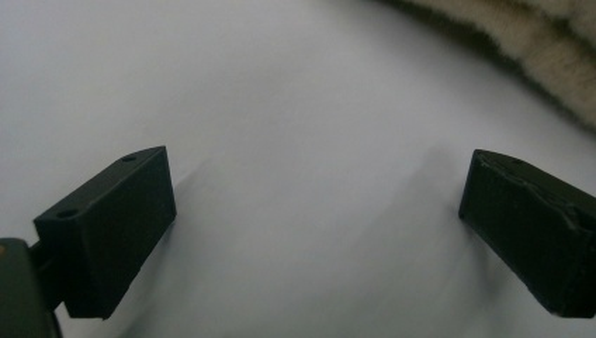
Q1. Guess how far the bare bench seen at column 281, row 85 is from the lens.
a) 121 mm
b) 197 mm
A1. a) 121 mm

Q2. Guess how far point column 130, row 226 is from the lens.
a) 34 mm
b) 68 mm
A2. b) 68 mm

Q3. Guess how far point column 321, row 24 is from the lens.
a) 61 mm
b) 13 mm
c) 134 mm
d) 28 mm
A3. c) 134 mm

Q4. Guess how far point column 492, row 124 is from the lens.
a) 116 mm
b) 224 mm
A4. a) 116 mm

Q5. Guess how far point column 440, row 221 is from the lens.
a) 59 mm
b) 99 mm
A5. b) 99 mm

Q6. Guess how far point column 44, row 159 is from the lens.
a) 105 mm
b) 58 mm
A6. a) 105 mm

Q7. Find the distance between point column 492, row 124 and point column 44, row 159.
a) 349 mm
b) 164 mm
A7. b) 164 mm

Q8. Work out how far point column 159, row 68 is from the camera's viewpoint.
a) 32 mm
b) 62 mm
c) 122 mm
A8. c) 122 mm

